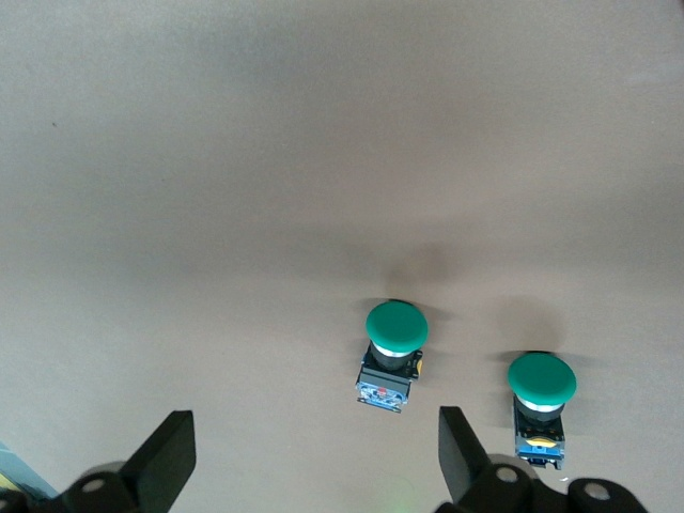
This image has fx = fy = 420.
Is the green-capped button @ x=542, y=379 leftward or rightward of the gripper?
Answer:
right
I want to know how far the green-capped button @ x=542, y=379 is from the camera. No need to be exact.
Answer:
248 millimetres
